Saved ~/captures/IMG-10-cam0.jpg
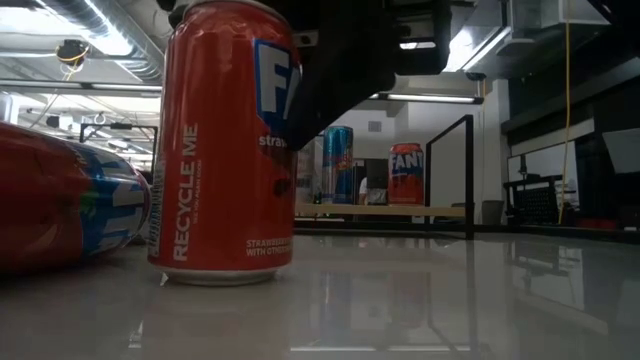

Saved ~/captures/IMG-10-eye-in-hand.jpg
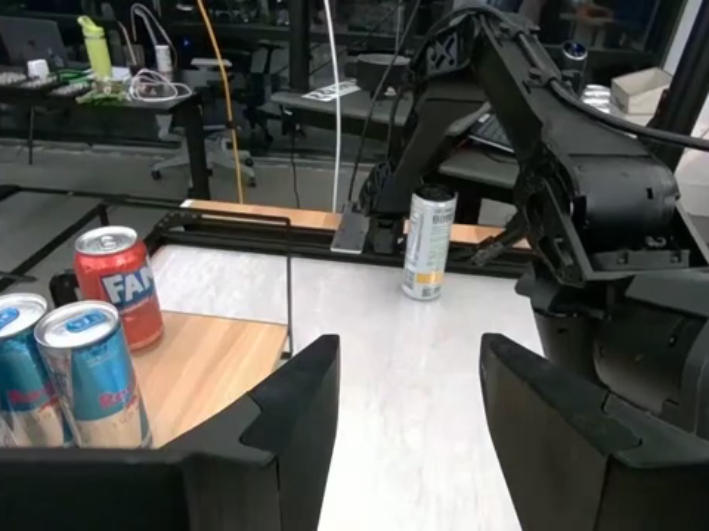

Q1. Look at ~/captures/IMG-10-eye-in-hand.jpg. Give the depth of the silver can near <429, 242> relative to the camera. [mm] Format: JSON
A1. {"answer_mm": 614}

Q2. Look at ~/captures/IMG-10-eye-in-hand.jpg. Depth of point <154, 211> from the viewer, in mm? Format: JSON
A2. {"answer_mm": 2543}

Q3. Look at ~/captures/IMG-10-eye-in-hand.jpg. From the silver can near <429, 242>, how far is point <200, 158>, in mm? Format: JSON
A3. {"answer_mm": 1814}

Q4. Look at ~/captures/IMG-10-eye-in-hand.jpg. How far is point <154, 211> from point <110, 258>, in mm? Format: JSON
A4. {"answer_mm": 2298}

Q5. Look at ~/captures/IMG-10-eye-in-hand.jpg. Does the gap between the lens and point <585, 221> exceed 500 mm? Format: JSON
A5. {"answer": false}

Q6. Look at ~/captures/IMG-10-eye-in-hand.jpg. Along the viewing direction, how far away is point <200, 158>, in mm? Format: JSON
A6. {"answer_mm": 2179}

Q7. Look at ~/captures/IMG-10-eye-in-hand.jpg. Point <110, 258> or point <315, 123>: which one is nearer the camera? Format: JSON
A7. {"answer": "point <110, 258>"}

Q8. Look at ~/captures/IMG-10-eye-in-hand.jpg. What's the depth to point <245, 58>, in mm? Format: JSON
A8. {"answer_mm": 3127}

